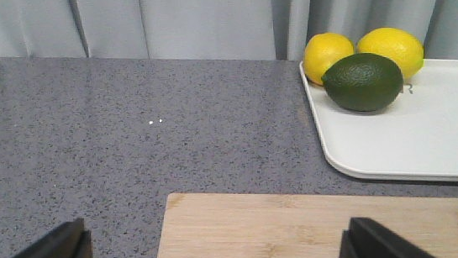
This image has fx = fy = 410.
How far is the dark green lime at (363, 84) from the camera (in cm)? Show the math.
Actual span ~ 6.5 cm
Edges: (354, 55), (372, 110)
Apparent span = sqrt((372 - 354)**2 + (110 - 55)**2) = 58 px
Depth = focal length * actual span / apparent span = 410 * 6.5 / 58 = 45.9 cm
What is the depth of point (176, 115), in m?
0.487
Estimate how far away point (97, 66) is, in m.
0.594
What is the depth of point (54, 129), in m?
0.460
